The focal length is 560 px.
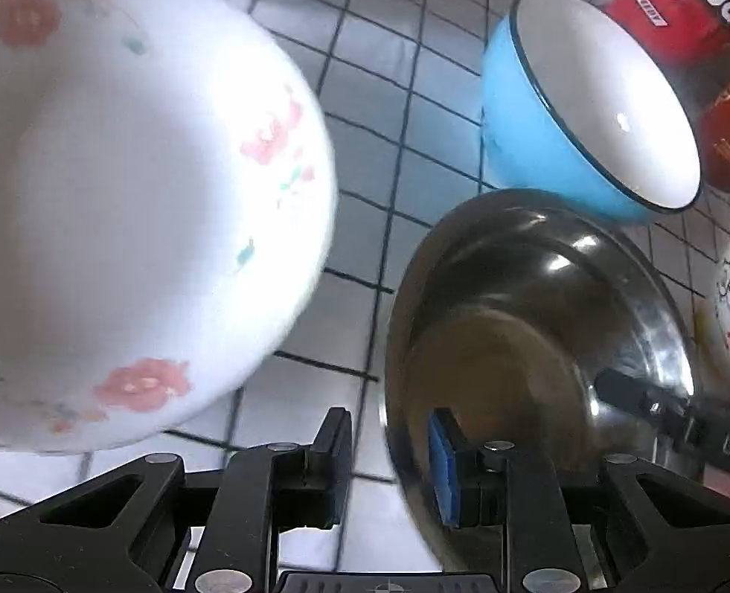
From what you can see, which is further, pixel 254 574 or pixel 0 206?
pixel 0 206

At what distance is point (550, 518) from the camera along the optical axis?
0.073 m

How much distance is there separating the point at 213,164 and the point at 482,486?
15.4cm

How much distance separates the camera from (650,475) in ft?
0.265

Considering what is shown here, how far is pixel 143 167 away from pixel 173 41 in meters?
0.054

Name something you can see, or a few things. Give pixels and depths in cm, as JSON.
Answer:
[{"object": "checked tablecloth", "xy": [370, 109], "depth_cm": 26.3}, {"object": "flowered dish", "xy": [73, 206], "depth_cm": 17.5}]

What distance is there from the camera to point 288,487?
0.306ft

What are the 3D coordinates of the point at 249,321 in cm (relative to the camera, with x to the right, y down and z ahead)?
(-3.7, 0.8, 17.5)

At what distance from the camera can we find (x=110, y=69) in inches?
7.37

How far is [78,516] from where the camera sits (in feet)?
0.239

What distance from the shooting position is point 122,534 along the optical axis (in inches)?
2.62

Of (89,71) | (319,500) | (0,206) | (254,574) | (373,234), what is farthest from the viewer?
(373,234)

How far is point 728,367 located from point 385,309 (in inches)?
9.31

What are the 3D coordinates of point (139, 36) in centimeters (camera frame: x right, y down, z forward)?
(-9.1, -10.3, 19.0)

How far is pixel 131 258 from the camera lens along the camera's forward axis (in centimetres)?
18.0

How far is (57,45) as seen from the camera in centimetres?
17.4

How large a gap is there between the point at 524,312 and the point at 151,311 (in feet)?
0.503

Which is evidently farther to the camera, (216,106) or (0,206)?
(216,106)
